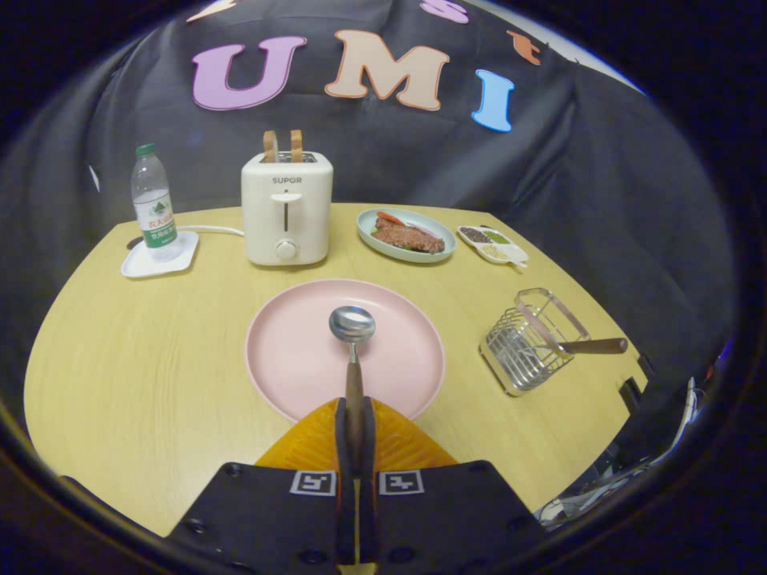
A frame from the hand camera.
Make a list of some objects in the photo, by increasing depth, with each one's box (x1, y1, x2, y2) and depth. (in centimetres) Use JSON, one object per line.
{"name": "metal wire basket", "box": [479, 288, 590, 396], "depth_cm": 24.3}
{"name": "pink plate", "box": [246, 280, 445, 421], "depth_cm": 24.9}
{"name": "white toaster", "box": [240, 151, 333, 266], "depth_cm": 28.8}
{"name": "white divided sauce dish", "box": [121, 231, 199, 278], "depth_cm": 30.7}
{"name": "steak", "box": [372, 217, 445, 254], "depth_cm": 43.8}
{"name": "light blue plate", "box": [357, 208, 458, 264], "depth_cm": 50.1}
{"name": "white divided sauce dish", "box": [457, 226, 529, 267], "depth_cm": 51.2}

